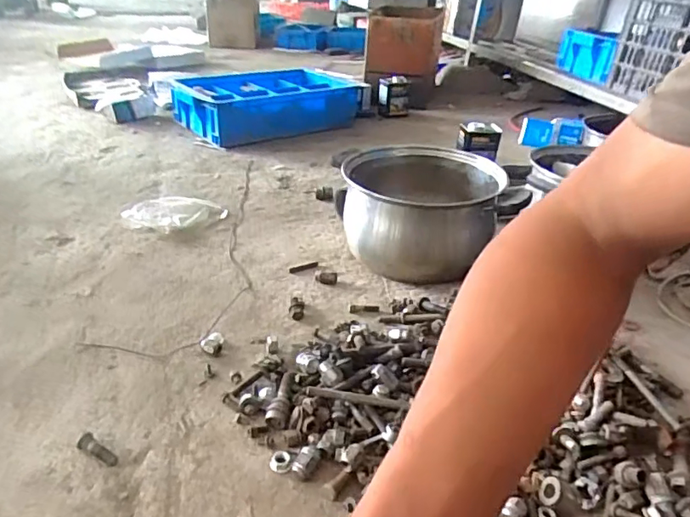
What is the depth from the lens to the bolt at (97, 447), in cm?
56.0
